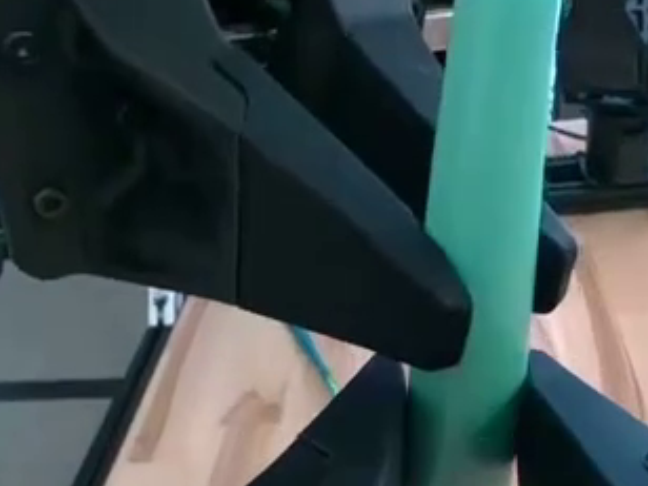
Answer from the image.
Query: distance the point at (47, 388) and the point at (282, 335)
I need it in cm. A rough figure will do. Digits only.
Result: 148
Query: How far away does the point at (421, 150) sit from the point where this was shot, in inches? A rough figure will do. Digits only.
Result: 4
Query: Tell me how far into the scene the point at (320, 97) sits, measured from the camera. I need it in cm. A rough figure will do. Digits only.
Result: 11
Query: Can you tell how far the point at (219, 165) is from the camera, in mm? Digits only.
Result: 88
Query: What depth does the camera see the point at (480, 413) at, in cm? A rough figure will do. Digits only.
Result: 8
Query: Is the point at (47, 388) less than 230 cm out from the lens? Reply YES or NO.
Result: YES
